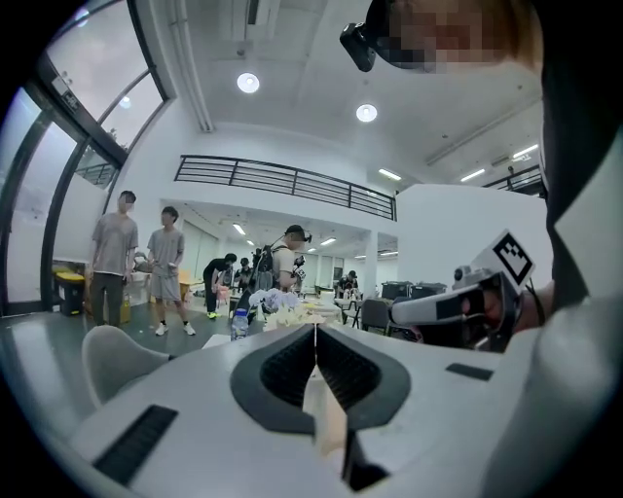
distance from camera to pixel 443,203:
2.44 m.
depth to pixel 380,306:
1.91 m.
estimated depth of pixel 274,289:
0.52 m.
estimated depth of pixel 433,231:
2.66 m.
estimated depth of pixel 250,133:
3.40 m.
